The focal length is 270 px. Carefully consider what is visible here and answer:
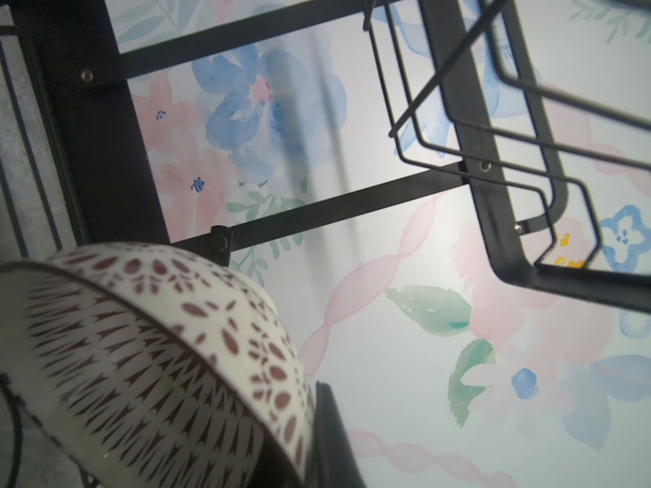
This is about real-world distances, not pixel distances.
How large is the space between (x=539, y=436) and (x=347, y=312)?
0.792 feet

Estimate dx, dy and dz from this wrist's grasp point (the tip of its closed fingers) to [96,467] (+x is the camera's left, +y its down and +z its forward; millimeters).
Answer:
(81, 32, 6)

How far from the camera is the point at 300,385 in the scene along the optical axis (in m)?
0.073

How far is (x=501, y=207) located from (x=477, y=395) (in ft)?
0.763

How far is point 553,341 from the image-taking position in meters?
0.301

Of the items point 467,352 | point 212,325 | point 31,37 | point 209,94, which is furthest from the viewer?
point 467,352

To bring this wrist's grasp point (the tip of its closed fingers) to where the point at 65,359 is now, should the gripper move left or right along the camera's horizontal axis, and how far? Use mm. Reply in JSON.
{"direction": "left", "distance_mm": 92}

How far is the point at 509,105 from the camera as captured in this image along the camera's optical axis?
0.279 meters

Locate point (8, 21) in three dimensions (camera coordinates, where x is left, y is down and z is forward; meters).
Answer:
(0.165, -0.110, 0.130)

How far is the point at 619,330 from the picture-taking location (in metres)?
0.308

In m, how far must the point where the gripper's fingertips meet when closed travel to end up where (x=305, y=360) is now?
0.189

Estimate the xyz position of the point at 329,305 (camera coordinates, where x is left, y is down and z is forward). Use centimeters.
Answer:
(-0.2, 5.7, 27.2)

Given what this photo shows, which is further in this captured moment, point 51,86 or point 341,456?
point 51,86

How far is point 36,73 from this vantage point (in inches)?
5.16

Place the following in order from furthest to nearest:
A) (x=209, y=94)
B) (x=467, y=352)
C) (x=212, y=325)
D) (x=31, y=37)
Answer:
(x=467, y=352) > (x=209, y=94) > (x=31, y=37) > (x=212, y=325)

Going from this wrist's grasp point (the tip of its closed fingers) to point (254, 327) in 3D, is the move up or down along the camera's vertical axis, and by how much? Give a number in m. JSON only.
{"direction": "up", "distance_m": 0.031}

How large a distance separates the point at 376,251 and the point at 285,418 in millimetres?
223

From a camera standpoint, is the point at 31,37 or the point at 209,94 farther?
the point at 209,94

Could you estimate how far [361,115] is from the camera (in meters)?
0.263

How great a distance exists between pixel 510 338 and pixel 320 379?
7.86 inches

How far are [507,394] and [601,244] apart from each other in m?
0.171

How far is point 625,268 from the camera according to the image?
30.3cm

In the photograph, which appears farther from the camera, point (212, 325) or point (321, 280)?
point (321, 280)

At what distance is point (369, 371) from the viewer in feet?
0.924

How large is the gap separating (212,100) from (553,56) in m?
0.329

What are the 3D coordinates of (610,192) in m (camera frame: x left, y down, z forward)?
(-0.282, -0.048, 0.296)

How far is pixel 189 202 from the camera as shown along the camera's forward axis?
24.8 centimetres
